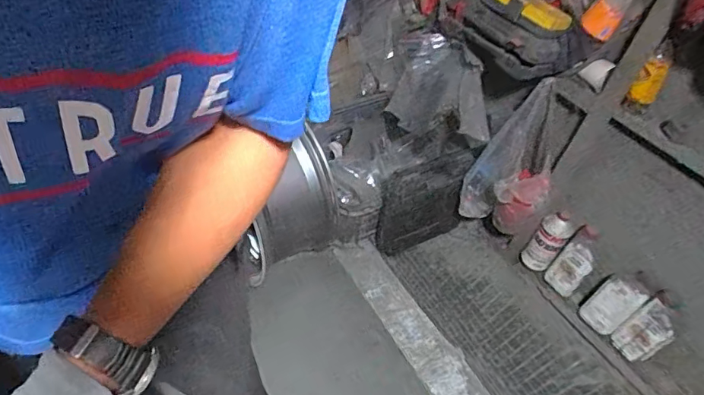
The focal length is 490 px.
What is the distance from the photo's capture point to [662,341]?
1246 mm

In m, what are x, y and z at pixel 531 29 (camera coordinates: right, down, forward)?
(0.388, -0.369, 1.113)

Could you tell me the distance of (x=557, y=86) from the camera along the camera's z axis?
4.085 feet

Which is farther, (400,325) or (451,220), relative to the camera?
(451,220)

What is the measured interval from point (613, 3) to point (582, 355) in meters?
0.900

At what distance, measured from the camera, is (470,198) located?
1402mm

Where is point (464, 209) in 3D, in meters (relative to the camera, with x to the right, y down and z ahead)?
(0.316, 0.034, 1.430)

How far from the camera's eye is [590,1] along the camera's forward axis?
3.763 feet

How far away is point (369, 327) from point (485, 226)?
1.818ft

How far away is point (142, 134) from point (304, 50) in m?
0.104

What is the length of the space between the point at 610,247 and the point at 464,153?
0.437 meters

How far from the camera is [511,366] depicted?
1.323 m

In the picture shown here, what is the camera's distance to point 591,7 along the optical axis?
1115 mm

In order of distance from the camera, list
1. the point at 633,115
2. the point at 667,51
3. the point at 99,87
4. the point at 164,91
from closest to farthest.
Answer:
the point at 99,87 < the point at 164,91 < the point at 667,51 < the point at 633,115

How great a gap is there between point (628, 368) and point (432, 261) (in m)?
0.554

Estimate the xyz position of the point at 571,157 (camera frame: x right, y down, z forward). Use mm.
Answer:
(550, -101, 1300)

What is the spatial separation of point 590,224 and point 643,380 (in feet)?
1.341

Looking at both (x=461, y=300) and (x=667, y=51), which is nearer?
(x=667, y=51)

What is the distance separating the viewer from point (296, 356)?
1.203 m

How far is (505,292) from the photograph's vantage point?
148.3 cm

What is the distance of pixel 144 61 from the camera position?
214mm

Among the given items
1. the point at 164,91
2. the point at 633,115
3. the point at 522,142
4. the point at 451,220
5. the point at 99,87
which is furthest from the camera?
the point at 451,220

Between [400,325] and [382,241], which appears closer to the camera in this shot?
[400,325]
